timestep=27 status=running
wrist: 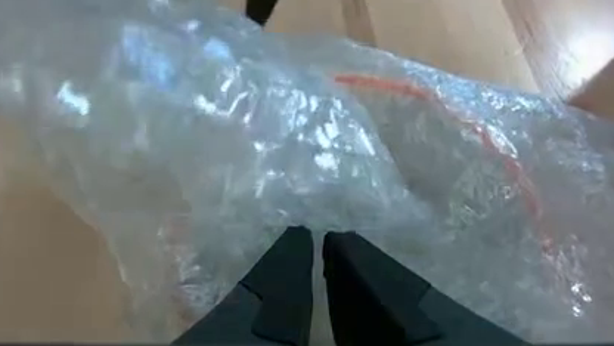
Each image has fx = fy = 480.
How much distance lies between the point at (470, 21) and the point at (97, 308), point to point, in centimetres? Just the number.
19.1
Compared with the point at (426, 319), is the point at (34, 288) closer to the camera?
No
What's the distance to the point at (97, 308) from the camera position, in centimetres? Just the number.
13.4
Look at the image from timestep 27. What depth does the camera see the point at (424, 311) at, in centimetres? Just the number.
6.7
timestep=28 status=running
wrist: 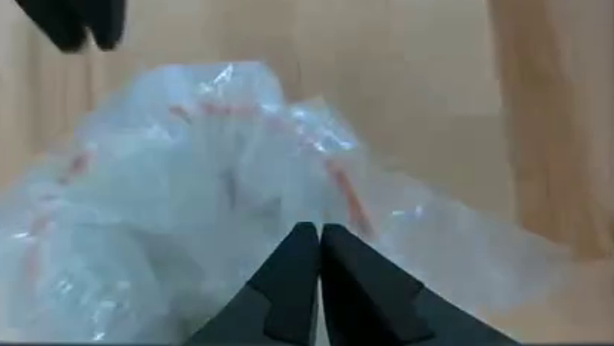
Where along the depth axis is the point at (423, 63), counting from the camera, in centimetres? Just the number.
16.8
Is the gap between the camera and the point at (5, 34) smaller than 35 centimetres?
Yes
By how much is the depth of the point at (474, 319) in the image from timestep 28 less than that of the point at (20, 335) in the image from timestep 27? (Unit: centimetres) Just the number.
6.1
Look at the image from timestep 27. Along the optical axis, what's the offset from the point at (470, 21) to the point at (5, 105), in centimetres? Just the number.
-6.9
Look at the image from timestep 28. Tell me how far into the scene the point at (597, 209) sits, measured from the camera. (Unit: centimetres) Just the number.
17.0
